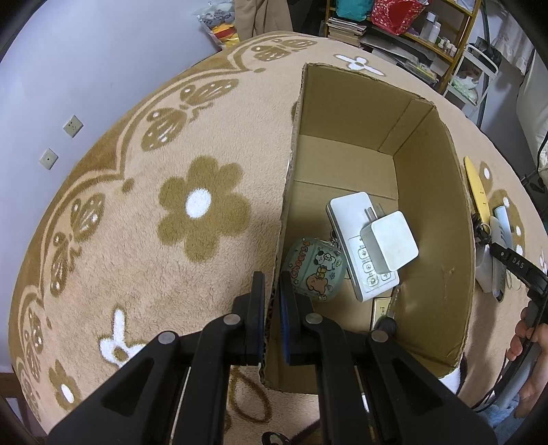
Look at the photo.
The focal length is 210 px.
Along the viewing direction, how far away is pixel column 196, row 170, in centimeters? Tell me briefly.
Along the camera's viewing axis, pixel column 196, row 170 is 24.2cm out.
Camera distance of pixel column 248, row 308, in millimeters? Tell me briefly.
Pixel column 248, row 308 lies at roughly 90mm from the camera.
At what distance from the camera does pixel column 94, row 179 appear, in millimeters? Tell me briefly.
The range from the camera to pixel column 94, row 179 is 255mm.
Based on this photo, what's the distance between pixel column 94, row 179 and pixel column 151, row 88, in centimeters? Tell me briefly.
The straight-line distance between pixel column 94, row 179 and pixel column 151, row 88 is 93.5cm.
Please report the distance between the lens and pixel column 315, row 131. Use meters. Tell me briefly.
Measured from the camera, pixel column 315, row 131 is 0.237m away.
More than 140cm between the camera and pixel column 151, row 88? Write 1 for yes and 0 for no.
0
